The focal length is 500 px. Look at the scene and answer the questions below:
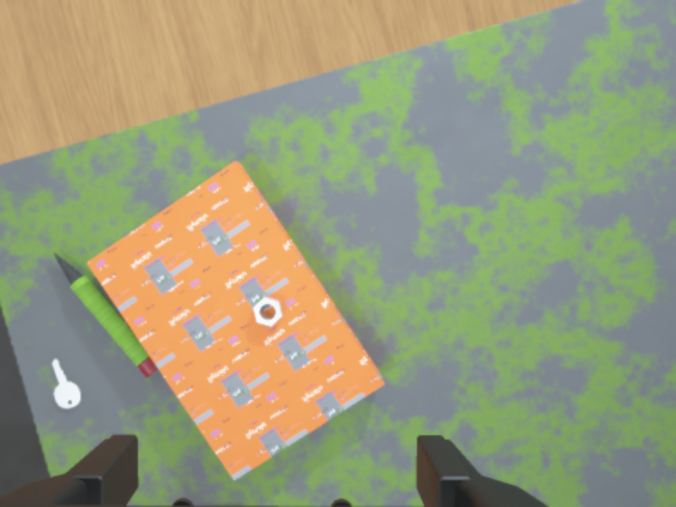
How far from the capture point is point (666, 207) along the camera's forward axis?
0.42 m

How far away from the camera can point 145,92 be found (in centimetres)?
123.2

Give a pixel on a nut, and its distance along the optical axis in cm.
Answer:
(264, 318), 37.6 cm

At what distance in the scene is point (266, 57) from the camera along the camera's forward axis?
1240 mm

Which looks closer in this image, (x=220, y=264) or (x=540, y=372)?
(x=220, y=264)

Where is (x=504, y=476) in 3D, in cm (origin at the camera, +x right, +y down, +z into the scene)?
(13.8, 18.7, 42.8)

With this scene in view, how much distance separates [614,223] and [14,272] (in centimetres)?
50.0

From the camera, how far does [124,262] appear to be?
37.8 centimetres

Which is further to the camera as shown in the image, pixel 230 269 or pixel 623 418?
pixel 623 418

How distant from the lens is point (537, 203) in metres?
0.42

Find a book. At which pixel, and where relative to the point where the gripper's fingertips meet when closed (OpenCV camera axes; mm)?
(216, 330), offset (-76, -5, 228)

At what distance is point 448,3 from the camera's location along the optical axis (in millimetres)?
1253

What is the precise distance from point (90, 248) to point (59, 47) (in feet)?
3.57

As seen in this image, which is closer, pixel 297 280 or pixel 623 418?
pixel 297 280

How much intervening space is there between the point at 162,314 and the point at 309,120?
0.20m

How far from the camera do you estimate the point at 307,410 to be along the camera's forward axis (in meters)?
0.39

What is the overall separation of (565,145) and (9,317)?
48.5 cm

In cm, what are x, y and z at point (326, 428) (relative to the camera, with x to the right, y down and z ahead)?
(-1.1, 14.8, 42.0)

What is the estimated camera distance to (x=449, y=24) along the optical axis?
1.25m

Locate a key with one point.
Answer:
(65, 389)

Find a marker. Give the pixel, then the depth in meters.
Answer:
(109, 317), 0.394 meters
